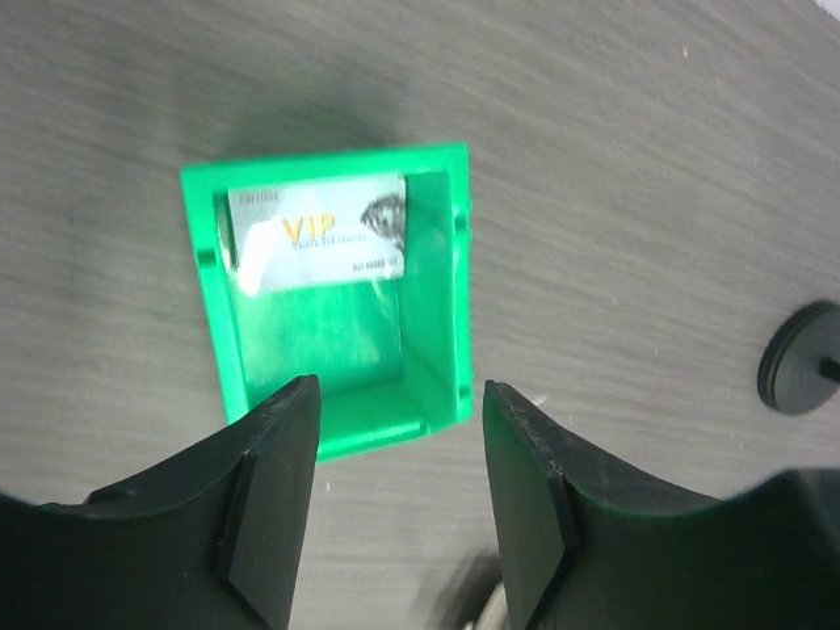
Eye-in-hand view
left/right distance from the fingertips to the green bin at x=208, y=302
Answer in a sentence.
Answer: Centering the tool tip on the green bin calls for a sideways translation of 3.1 inches left.
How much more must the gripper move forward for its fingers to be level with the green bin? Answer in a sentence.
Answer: The fingertips would come level with the green bin after a forward move of 2.8 inches.
